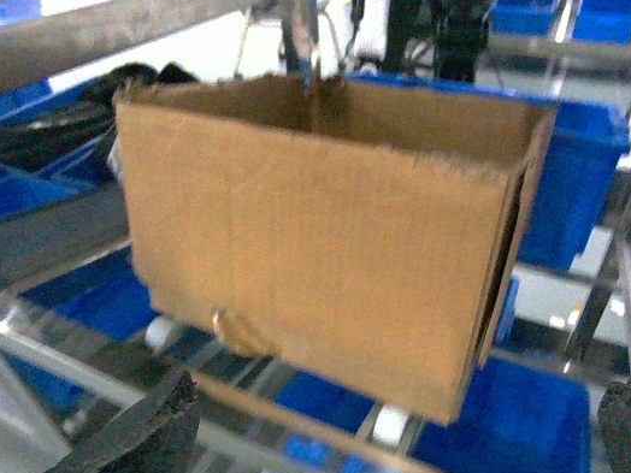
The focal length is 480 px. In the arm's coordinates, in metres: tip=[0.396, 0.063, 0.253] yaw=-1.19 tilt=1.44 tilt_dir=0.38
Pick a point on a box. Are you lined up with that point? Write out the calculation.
Box: at (322, 234)
Going straight down, the gripper lands: below the image
Offset right in the image ~ -0.034 m
Offset up in the image ~ 0.210 m
Image right, in the arm's axes = (cos(yaw), sin(yaw)) = (cos(-1.19), sin(-1.19)) = (0.372, -0.928)
Image up, in the arm's axes = (-sin(yaw), cos(yaw)) = (0.928, 0.372)
Move = offset right * image right + offset up * image up = -0.034 * (0.372, -0.928) + 0.210 * (0.928, 0.372) = (0.182, 0.110) m
Target = tip + move = (0.396, 0.063) + (0.182, 0.110) = (0.578, 0.173) m
Length of the move = sqrt(0.182**2 + 0.110**2) = 0.213 m
Lined up (within 0.02 m)? 0.213 >= 0.02, so no
